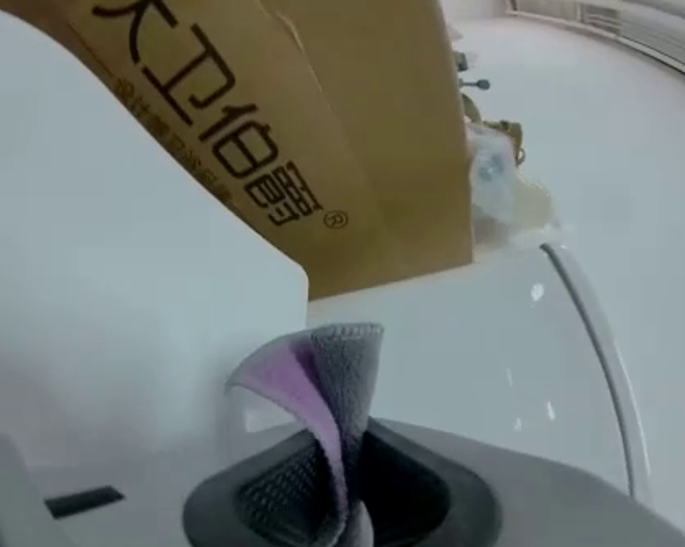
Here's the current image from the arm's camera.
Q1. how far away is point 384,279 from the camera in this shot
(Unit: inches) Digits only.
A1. 17.6

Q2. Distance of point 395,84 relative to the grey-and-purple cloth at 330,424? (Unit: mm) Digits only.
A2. 272

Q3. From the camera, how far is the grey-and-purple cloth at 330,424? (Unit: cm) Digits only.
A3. 8.7

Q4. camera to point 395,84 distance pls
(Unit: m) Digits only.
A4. 0.204

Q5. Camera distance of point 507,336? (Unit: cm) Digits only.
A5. 18.6

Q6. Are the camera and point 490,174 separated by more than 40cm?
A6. No.

